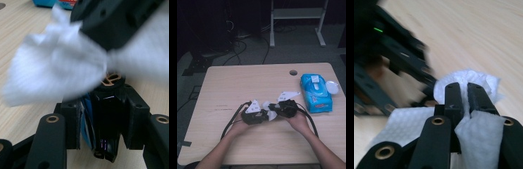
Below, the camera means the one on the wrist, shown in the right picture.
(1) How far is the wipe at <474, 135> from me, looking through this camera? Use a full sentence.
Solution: The wipe at <474, 135> is at a depth of 61 mm.
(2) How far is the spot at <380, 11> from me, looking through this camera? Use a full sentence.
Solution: The spot at <380, 11> is at a depth of 137 mm.
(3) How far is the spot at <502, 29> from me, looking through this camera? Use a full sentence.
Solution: The spot at <502, 29> is at a depth of 297 mm.
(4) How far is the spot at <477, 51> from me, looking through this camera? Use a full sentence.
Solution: The spot at <477, 51> is at a depth of 259 mm.
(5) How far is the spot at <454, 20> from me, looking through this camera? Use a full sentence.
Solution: The spot at <454, 20> is at a depth of 320 mm.
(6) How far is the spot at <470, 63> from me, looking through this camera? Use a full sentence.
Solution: The spot at <470, 63> is at a depth of 243 mm.
